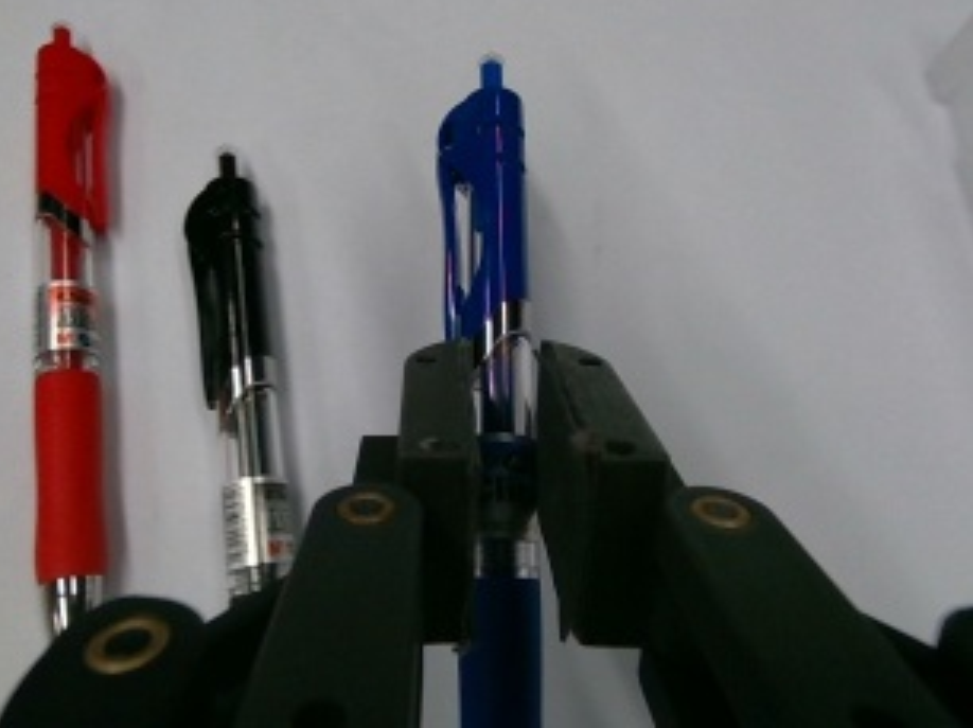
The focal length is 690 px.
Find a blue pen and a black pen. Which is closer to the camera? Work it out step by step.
Blue pen: pixel (484, 205), depth: about 10.5 cm
Black pen: pixel (230, 284), depth: about 14.0 cm
Comparison: 10.5 < 14.0
Answer: blue pen
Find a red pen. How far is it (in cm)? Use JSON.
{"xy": [68, 205], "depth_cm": 14.7}
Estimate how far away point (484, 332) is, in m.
0.097
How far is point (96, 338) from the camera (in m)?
0.139
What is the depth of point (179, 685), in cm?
5.1
